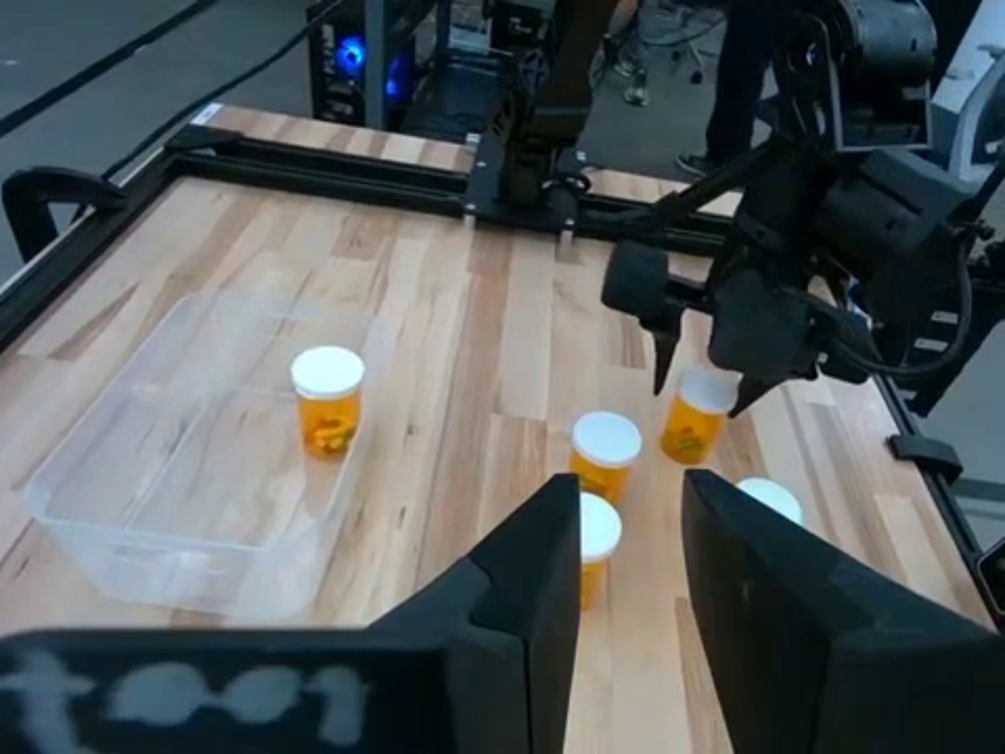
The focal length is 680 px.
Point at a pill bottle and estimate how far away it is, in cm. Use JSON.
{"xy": [327, 369], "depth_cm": 43.7}
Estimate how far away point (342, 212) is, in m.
0.718
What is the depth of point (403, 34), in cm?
236.9
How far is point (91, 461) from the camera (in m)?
0.434
